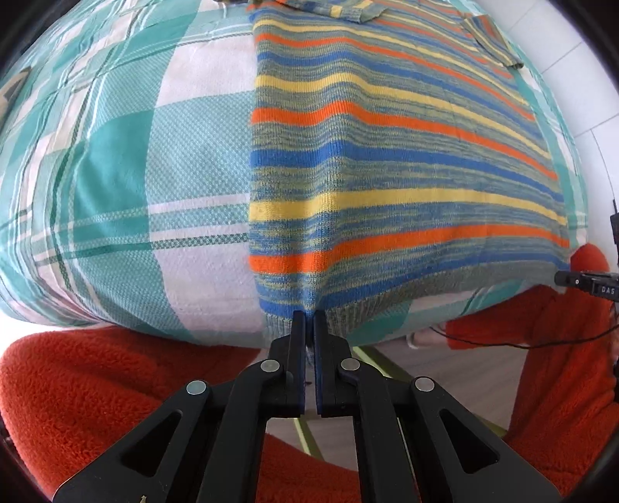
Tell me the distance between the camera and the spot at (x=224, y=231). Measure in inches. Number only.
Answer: 5.0
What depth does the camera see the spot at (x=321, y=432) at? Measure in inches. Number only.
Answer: 20.3
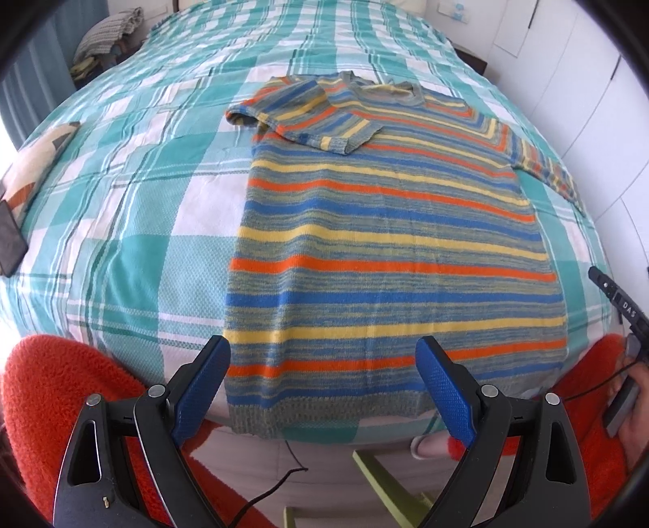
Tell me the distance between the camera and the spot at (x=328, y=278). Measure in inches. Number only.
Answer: 7.5
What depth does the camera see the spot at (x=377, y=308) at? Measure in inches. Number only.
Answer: 7.3
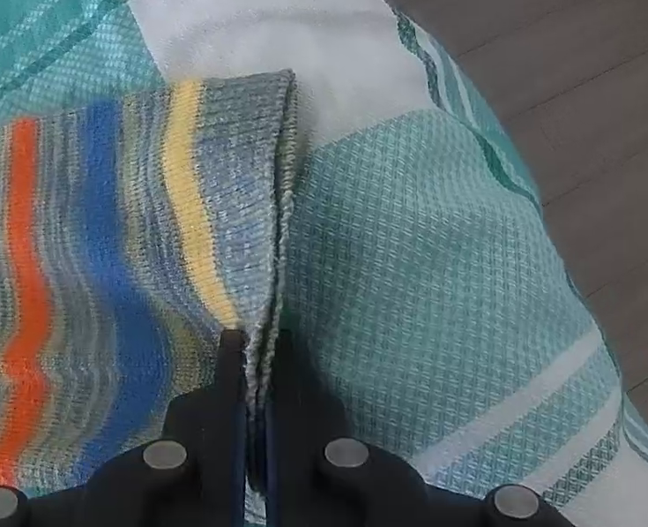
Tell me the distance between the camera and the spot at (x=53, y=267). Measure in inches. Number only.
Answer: 4.9
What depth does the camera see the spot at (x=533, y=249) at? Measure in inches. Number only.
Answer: 4.6
